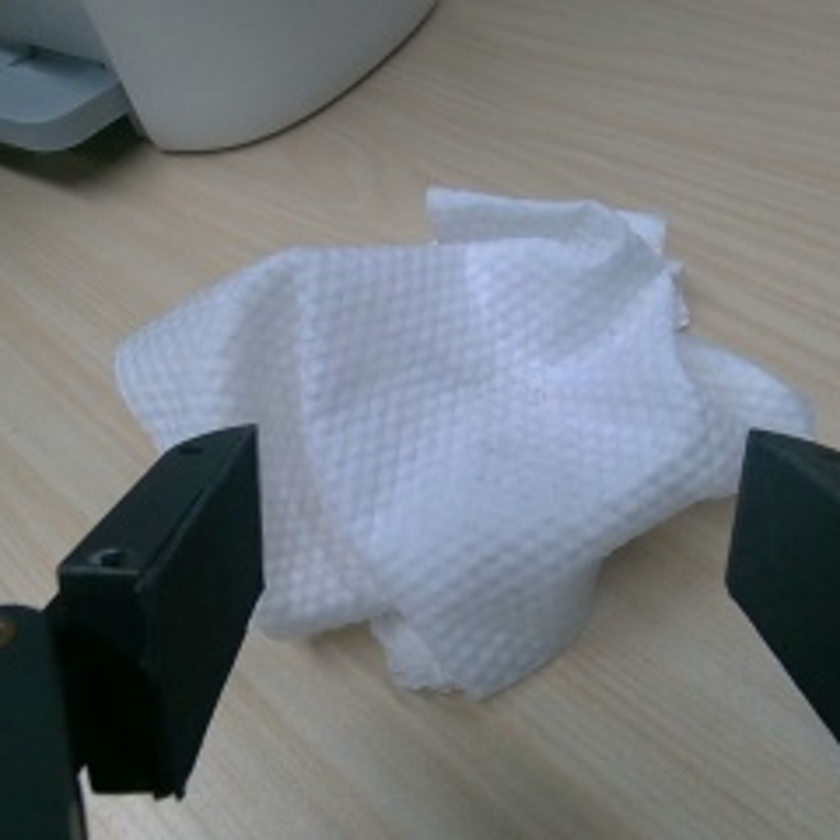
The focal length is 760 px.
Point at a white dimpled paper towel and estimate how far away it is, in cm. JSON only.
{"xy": [467, 376], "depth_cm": 15.9}
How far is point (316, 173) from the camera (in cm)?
26.2
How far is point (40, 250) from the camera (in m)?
0.251
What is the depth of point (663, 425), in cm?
13.6
